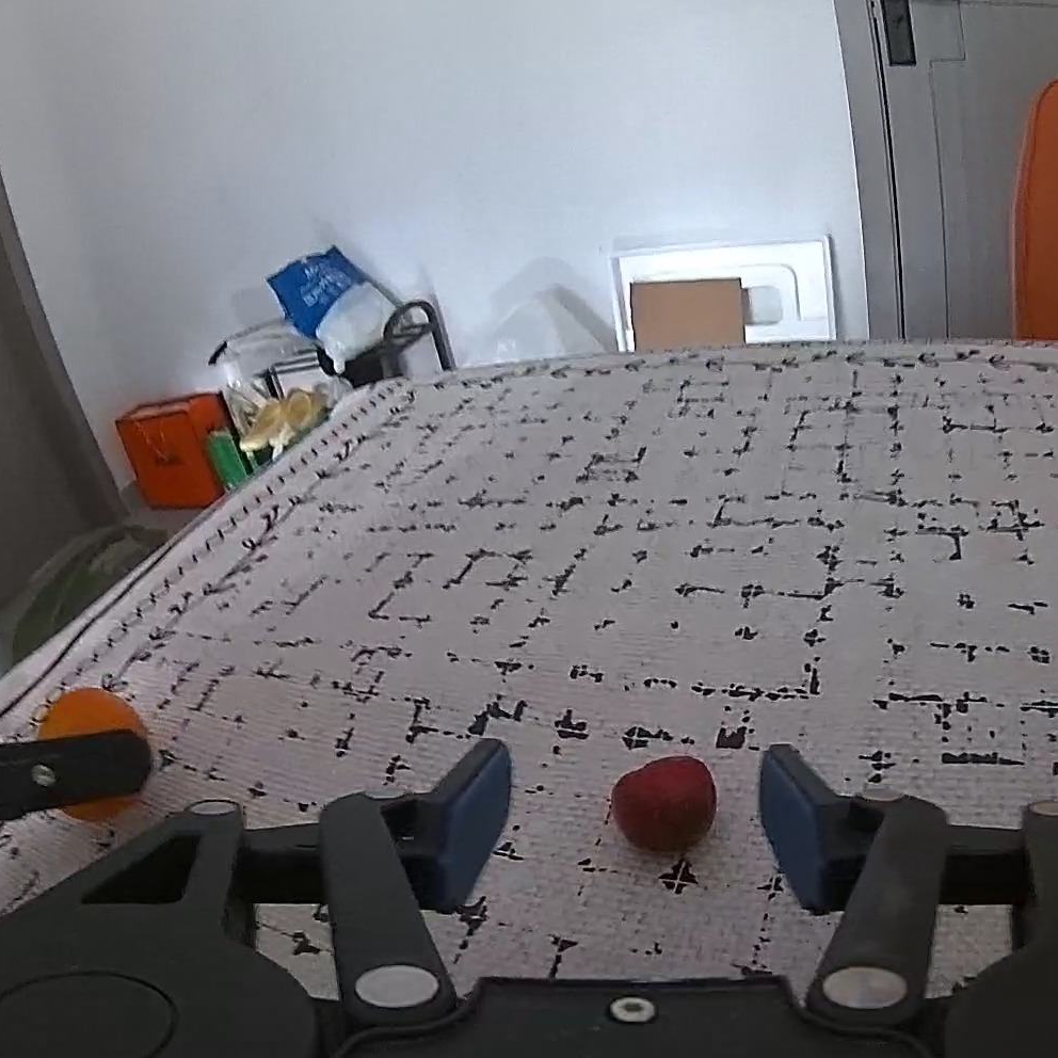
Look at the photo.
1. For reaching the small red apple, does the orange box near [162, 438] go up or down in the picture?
down
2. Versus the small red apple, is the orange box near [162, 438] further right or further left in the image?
left
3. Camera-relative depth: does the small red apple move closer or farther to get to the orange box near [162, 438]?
farther
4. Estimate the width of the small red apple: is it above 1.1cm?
yes
